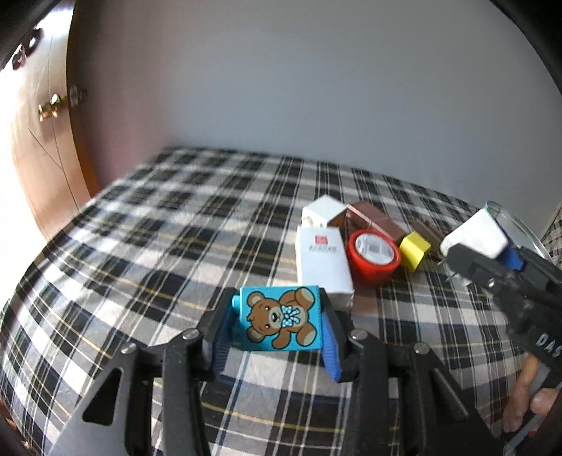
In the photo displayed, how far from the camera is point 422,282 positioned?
0.184 m

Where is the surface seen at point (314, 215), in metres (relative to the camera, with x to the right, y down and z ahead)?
(0.039, -0.024, 0.206)

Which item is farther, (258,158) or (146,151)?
(146,151)

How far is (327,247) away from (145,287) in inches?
6.39

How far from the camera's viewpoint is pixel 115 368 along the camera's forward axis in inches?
1.99

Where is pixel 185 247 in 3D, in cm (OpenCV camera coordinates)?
(-8.9, 0.7, 20.1)

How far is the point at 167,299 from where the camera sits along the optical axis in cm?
15.6

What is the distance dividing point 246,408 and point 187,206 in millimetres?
233

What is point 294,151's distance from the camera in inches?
16.08

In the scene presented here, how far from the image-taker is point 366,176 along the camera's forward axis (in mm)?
372

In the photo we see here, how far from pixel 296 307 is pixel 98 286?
7.40 inches

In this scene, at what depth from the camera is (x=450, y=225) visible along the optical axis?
27.9 centimetres

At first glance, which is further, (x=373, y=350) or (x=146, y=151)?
(x=146, y=151)

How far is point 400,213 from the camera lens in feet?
0.934

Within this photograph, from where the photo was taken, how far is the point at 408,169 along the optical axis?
37.5 cm

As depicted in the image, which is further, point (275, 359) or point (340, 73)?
point (340, 73)

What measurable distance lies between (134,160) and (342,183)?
1.796 feet

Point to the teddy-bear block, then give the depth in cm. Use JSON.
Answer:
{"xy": [281, 318], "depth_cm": 9.5}

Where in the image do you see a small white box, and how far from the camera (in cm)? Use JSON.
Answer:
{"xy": [323, 210], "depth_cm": 20.9}

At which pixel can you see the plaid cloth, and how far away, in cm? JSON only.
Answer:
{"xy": [158, 253], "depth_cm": 19.2}
